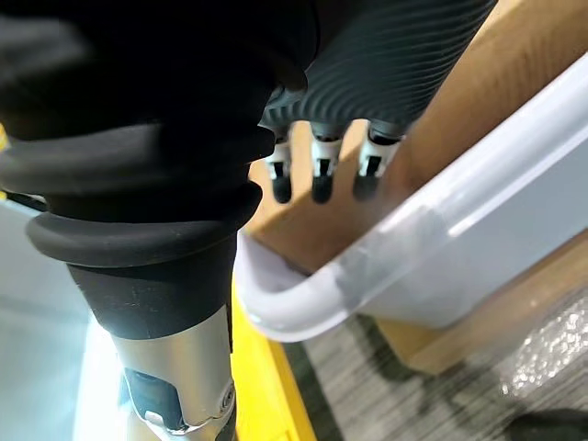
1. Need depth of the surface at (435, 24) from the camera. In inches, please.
2.8
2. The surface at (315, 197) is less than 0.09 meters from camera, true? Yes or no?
No
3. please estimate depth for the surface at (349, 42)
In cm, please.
7.2
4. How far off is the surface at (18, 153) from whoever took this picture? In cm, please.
5.1
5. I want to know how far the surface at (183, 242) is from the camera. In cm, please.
6.0
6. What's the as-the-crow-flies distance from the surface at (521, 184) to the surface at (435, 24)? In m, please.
0.136
